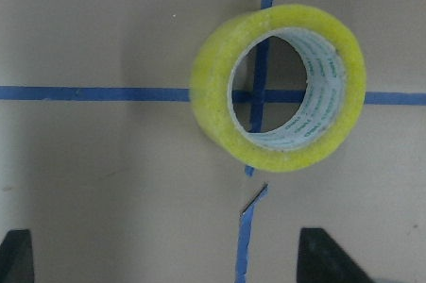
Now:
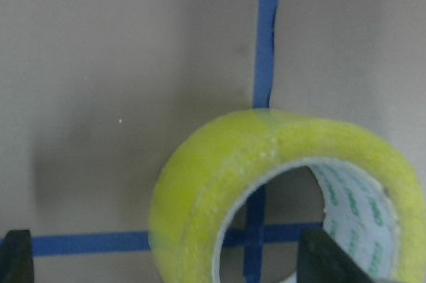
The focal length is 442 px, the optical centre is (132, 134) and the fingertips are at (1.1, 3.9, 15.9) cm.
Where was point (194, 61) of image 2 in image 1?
out of view
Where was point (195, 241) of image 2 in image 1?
[218, 74]
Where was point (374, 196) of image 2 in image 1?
[331, 57]
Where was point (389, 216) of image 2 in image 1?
[339, 68]
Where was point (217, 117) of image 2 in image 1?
[236, 15]
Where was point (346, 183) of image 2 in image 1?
[316, 54]
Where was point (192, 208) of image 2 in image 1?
[216, 54]
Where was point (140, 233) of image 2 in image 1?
[183, 89]
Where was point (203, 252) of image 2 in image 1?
[222, 80]
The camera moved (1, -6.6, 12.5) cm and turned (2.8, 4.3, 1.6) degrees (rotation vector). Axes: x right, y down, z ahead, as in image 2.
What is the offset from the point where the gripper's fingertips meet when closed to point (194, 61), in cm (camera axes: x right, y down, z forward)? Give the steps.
In image 1: out of view, so can't triangulate
Depth by eye ~ 20.6 cm
Right of the camera = (x - centre x) * depth / focal length = (194 - 132) * 20.6 / 442 = 2.9 cm
Down from the camera = (y - centre y) * depth / focal length = (61 - 134) * 20.6 / 442 = -3.4 cm
Offset = (right, down, depth) - fingertips = (2.9, -3.4, 20.6) - (1.1, 3.9, 15.9) = (1.8, -7.3, 4.7) cm
Is that point where the fingertips would close? no
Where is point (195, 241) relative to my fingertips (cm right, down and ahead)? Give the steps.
In image 1: (218, 74)
Lens distortion: small
With the camera's turn undone = (218, 74) rotated by (-2.8, -4.3, -1.6) degrees = (182, 95)
Shift in y = 95 - 241 = -146 px
Pixels from centre = 95 - 134 = -39 px
Depth = (focal length * move down - pixels from centre * move ahead) / shift = (442 * (-6.6) - (-39) * 12.5) / (-146) = (-2917.2 - (-487.5)) / (-146) = -2429.7 / (-146) = 16.6 cm
Right of the camera = (x - centre x) * depth / focal length = (195 - 132) * 16.6 / 442 = 2.4 cm
Down from the camera = (y - centre y) * depth / focal length = (241 - 134) * 16.6 / 442 = 4.0 cm
Offset = (right, down, depth) - fingertips = (2.4, 4.0, 16.6) - (1.1, 3.9, 15.9) = (1.3, 0.1, 0.7) cm
Is that point where the fingertips would close? maybe
